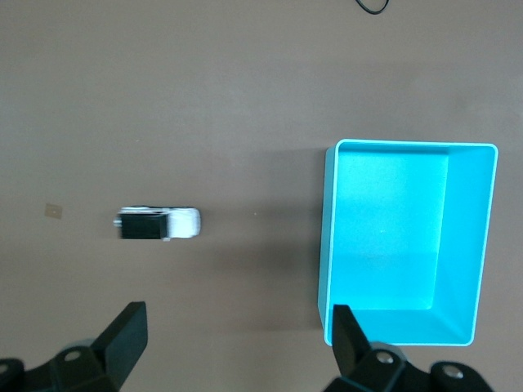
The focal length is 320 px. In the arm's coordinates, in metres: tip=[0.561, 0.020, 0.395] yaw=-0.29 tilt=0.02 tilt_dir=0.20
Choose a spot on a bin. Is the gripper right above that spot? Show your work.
Bin: pixel (327, 237)
Going straight down, the gripper lands at: (250, 207)
Error right in the picture ≈ 0.121 m
Error up in the picture ≈ -0.040 m
Picture right, in the arm's axes = (cos(yaw), sin(yaw)) = (cos(-0.29), sin(-0.29)) = (0.958, -0.286)
Picture up, in the arm's axes = (-sin(yaw), cos(yaw)) = (0.286, 0.958)
Move = error right × picture right + error up × picture up = 0.121 × (0.958, -0.286) + (-0.040) × (0.286, 0.958) = (0.104, -0.073) m
New position = tip + move = (0.561, 0.020) + (0.104, -0.073) = (0.665, -0.053) m
Distance to move = √(0.104² + (-0.073)²) = 0.127 m
Lined up (within 0.02 m)? 0.127 ≥ 0.02, so no
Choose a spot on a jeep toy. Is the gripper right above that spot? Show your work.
Jeep toy: pixel (158, 223)
Going straight down, the gripper lands at: (250, 207)
Error right in the picture ≈ -0.132 m
Error up in the picture ≈ -0.007 m
Picture right, in the arm's axes = (cos(yaw), sin(yaw)) = (cos(-0.29), sin(-0.29)) = (0.958, -0.286)
Picture up, in the arm's axes = (-sin(yaw), cos(yaw)) = (0.286, 0.958)
Move = error right × picture right + error up × picture up = -0.132 × (0.958, -0.286) + (-0.007) × (0.286, 0.958) = (-0.128, 0.031) m
New position = tip + move = (0.561, 0.020) + (-0.128, 0.031) = (0.433, 0.051) m
Distance to move = √((-0.128)² + 0.031²) = 0.132 m
Lined up (within 0.02 m)? 0.132 ≥ 0.02, so no
